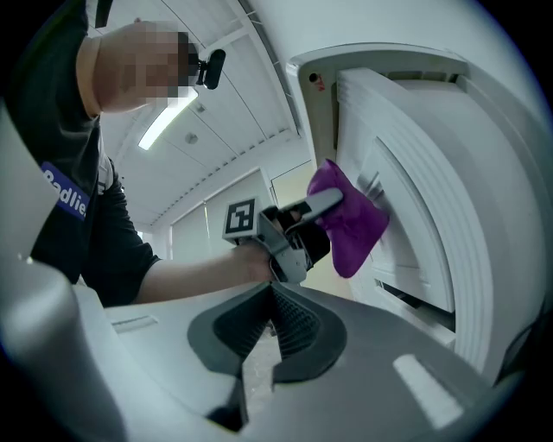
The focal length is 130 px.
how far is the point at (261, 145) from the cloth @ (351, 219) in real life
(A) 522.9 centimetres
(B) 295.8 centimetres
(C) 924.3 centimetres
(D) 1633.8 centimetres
B

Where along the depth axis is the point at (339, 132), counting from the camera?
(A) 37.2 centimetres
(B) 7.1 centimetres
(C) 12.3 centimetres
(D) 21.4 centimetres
D

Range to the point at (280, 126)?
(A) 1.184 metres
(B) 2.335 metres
B

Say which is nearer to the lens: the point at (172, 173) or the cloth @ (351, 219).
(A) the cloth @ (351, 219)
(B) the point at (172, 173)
A

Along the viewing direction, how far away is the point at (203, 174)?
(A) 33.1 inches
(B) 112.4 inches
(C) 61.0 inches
B

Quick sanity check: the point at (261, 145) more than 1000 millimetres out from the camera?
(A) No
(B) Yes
B

